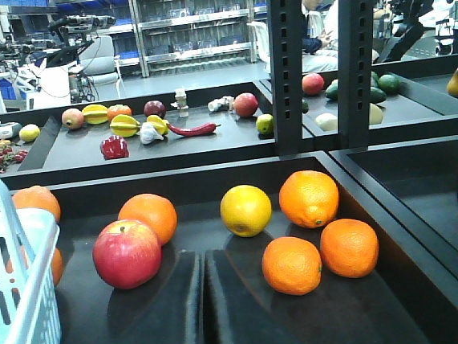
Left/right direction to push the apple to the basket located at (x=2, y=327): left.
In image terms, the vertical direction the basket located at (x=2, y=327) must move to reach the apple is up.
